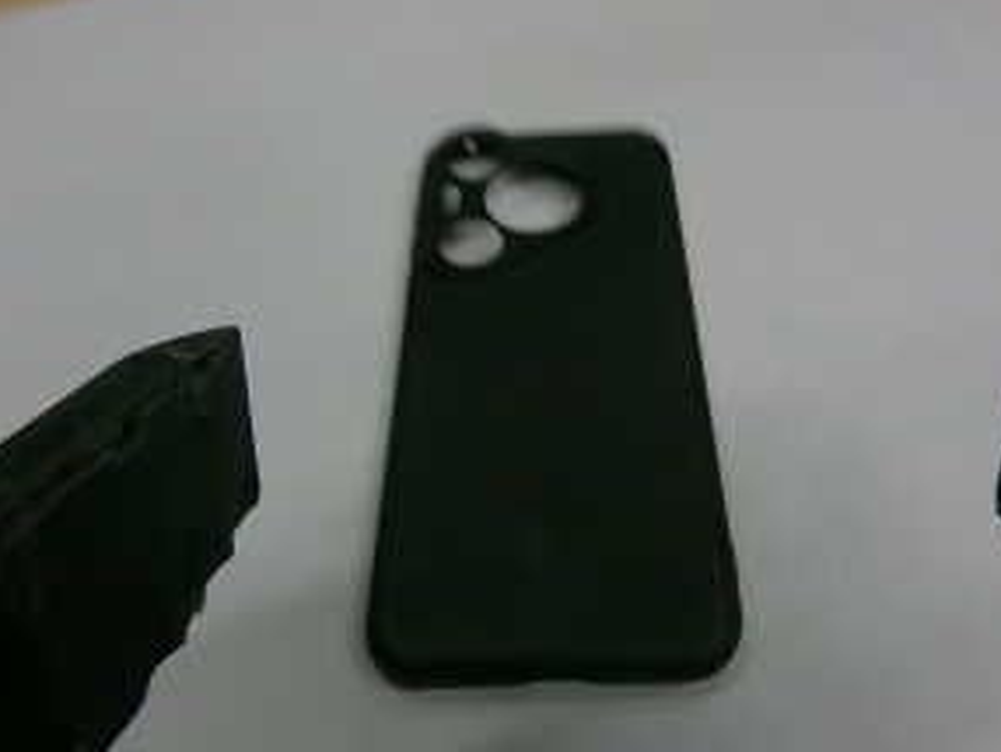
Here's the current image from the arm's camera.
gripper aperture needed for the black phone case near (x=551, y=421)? Around 76 millimetres.
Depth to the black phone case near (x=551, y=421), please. Around 178 millimetres.
